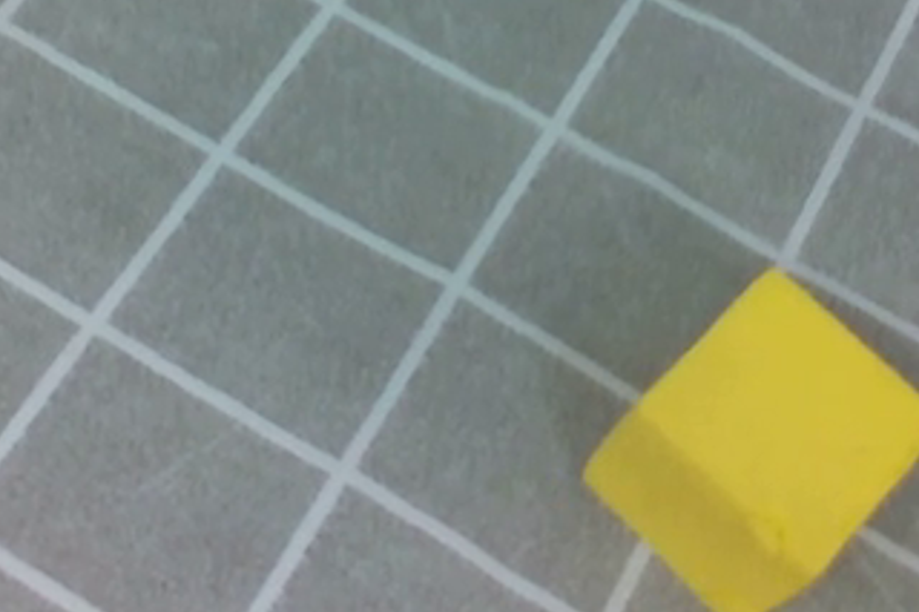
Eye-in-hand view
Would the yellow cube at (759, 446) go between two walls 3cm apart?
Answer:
no
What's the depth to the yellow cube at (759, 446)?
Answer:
246mm
